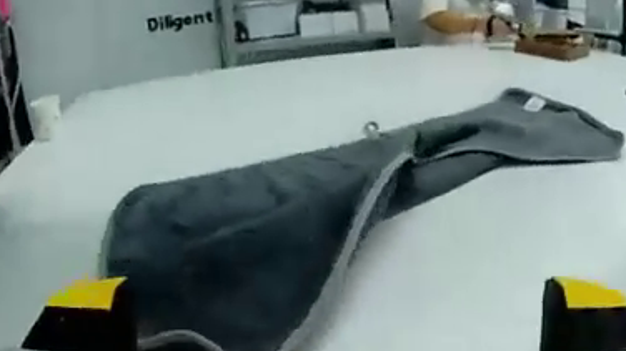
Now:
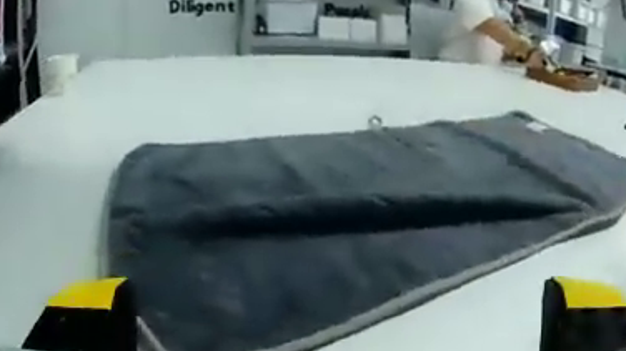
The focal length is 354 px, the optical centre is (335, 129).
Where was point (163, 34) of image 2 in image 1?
[145, 53]
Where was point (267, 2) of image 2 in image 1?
[245, 8]
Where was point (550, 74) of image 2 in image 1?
[536, 44]
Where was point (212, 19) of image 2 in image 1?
[192, 31]
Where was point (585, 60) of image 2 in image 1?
[570, 25]
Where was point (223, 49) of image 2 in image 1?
[207, 61]
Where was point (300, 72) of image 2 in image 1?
[287, 79]
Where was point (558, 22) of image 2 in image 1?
out of view
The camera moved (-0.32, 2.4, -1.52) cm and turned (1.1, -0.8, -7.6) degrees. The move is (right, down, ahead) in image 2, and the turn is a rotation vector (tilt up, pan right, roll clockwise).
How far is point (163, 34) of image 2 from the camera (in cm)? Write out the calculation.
In image 1: (145, 53)
Lens distortion: too large to triangulate
Depth by eye ≈ 248.5 cm
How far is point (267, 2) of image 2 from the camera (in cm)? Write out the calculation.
In image 1: (245, 8)
Lens distortion: too large to triangulate
Depth by eye ≈ 238.5 cm
